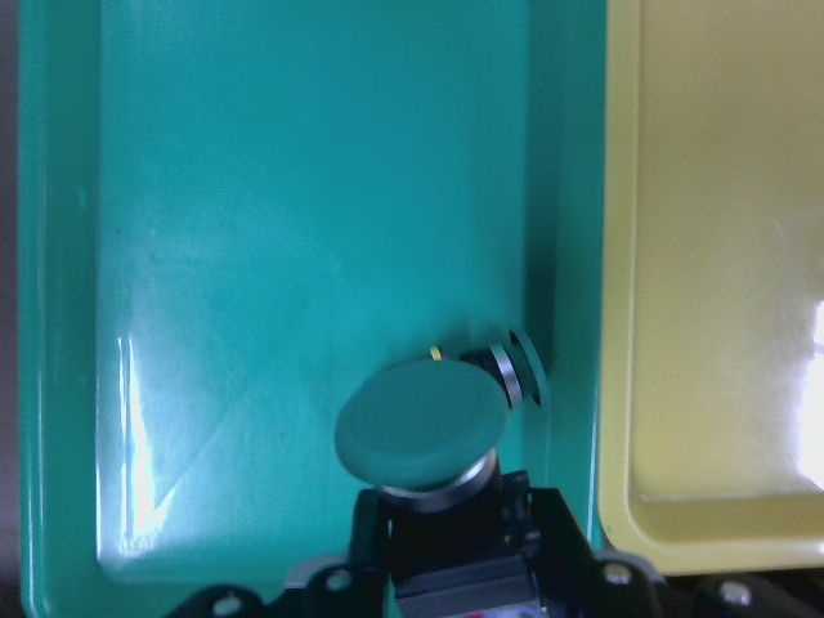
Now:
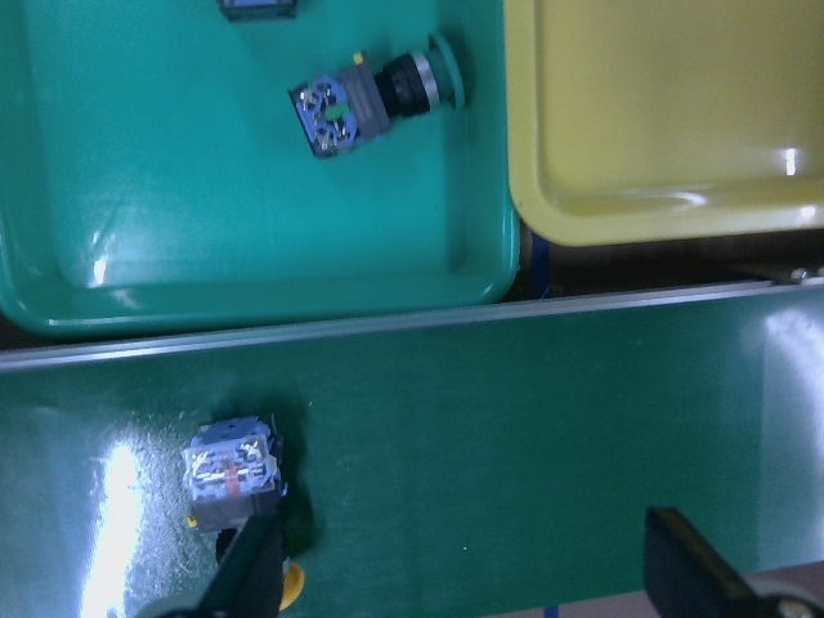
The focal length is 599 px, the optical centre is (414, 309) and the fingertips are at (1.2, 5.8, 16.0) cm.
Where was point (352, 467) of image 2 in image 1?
out of view
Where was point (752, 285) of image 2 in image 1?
out of view
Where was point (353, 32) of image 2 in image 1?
[430, 316]
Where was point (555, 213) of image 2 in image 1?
[647, 538]
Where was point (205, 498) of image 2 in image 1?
out of view
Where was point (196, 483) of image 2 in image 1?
out of view
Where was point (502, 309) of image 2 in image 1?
out of view
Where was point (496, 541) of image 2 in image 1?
out of view
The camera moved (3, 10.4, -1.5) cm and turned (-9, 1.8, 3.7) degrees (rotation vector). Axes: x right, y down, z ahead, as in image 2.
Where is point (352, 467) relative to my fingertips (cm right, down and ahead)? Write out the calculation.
Match in image 1: out of view, so can't triangulate
Depth by eye ≈ 26.8 cm
Right of the camera = (x - centre x) · depth / focal length = (352 - 414) · 26.8 / 599 = -2.8 cm
Down from the camera = (y - centre y) · depth / focal length = (467 - 309) · 26.8 / 599 = 7.1 cm
Offset = (right, down, depth) - fingertips = (-2.8, 7.1, 26.8) - (1.2, 5.8, 16.0) = (-4.0, 1.3, 10.8) cm
If I closed now, would that point be between the fingertips? no
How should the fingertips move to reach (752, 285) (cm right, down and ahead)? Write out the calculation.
Match in image 1: out of view, so can't triangulate
Depth by eye ≈ 29.1 cm
Right of the camera = (x - centre x) · depth / focal length = (752 - 414) · 29.1 / 599 = 16.4 cm
Down from the camera = (y - centre y) · depth / focal length = (285 - 309) · 29.1 / 599 = -1.2 cm
Offset = (right, down, depth) - fingertips = (16.4, -1.2, 29.1) - (1.2, 5.8, 16.0) = (15.2, -7.0, 13.1) cm
If I closed now, would that point be between the fingertips? no
